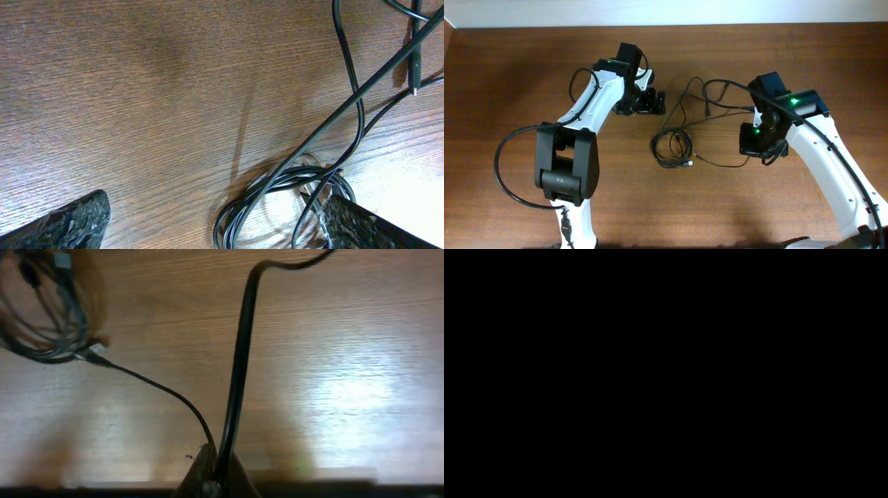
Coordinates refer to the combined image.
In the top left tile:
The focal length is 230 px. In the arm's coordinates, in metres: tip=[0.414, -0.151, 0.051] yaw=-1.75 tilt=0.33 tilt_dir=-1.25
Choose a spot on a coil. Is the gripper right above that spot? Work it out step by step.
Coil: pixel (277, 201)
Going straight down, the gripper lands at: (195, 149)
Gap right in the picture ≈ 0.069 m
Gap up in the picture ≈ -0.055 m
Picture right, in the arm's axes = (cos(yaw), sin(yaw)) = (cos(-1.75), sin(-1.75)) = (-0.178, -0.984)
Picture up, in the arm's axes = (-sin(yaw), cos(yaw)) = (0.984, -0.178)
Move = gap right × picture right + gap up × picture up = 0.069 × (-0.178, -0.984) + (-0.055) × (0.984, -0.178) = (-0.066, -0.058) m
New position = tip + move = (0.414, -0.151) + (-0.066, -0.058) = (0.348, -0.209) m
Length of the move = √((-0.066)² + (-0.058)²) = 0.088 m
Lined up (within 0.02 m)? 0.088 ≥ 0.02, so no
